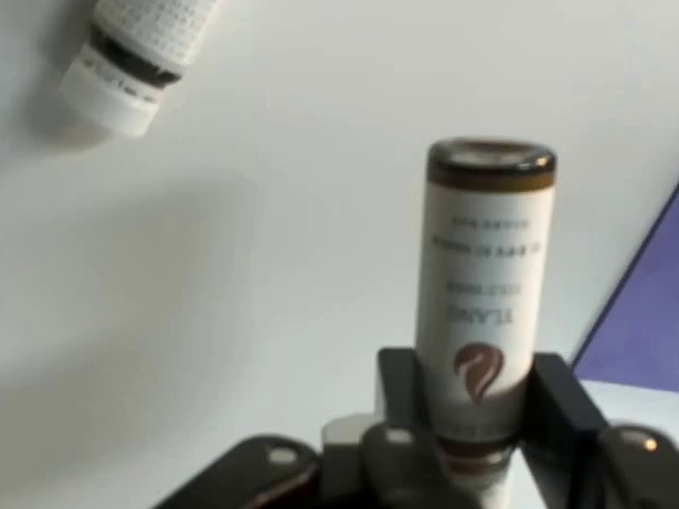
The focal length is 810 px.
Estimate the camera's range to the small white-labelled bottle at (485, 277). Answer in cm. about 14.7 cm
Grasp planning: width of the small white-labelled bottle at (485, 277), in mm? about 23 mm
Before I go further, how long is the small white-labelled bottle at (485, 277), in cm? about 6.5 cm
